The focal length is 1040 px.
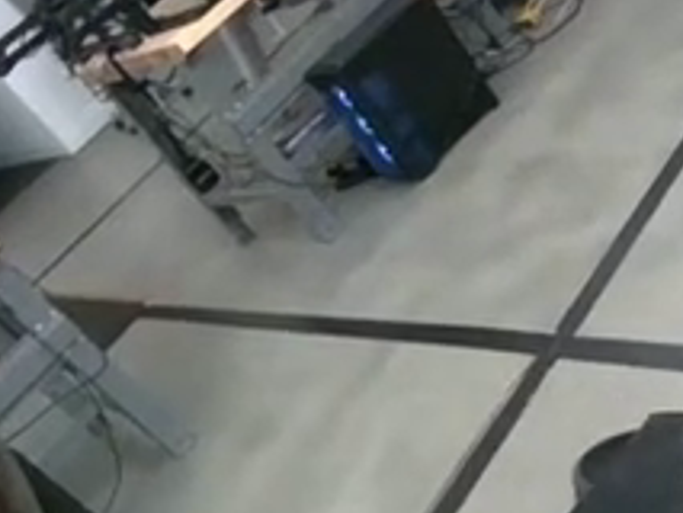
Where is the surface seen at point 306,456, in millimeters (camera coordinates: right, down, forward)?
(-80, 519, 2785)

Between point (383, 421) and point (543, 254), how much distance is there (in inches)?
24.26

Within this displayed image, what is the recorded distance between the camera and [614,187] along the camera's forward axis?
2.826m

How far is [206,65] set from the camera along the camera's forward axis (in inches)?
141.23

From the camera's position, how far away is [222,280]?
157.45 inches

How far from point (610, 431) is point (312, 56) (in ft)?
6.373

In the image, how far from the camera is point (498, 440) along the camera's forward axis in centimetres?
231.8

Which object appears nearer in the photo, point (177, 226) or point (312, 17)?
point (312, 17)

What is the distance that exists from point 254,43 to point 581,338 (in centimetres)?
174.8

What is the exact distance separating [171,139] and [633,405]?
2261mm

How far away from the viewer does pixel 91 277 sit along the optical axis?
4874mm

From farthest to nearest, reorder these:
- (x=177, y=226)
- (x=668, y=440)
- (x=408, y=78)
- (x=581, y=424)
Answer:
(x=177, y=226) → (x=408, y=78) → (x=581, y=424) → (x=668, y=440)

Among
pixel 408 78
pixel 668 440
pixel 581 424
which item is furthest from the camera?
pixel 408 78

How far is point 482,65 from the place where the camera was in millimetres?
3945

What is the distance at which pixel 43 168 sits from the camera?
6703 millimetres

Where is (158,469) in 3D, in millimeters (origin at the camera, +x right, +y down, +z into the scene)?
(-506, 620, 3215)

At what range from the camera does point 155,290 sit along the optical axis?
433.3 centimetres

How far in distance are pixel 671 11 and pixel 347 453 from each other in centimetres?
188.6

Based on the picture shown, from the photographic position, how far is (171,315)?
407.9 centimetres

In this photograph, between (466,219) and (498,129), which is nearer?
(466,219)

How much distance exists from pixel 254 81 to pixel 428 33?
596 millimetres

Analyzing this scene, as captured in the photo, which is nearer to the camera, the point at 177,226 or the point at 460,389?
the point at 460,389

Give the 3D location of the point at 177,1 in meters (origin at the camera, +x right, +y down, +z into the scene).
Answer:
(-0.503, -0.825, 3.607)
